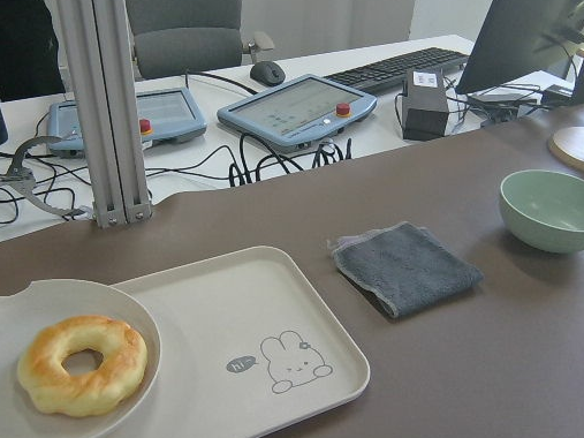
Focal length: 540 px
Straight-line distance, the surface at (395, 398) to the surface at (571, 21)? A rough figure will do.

88 cm

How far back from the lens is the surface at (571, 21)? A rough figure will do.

103 cm

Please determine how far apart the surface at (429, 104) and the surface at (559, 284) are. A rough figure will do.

57 cm

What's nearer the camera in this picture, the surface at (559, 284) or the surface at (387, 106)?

the surface at (559, 284)

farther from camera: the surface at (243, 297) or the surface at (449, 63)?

the surface at (449, 63)

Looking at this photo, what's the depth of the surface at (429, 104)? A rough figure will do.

109 cm

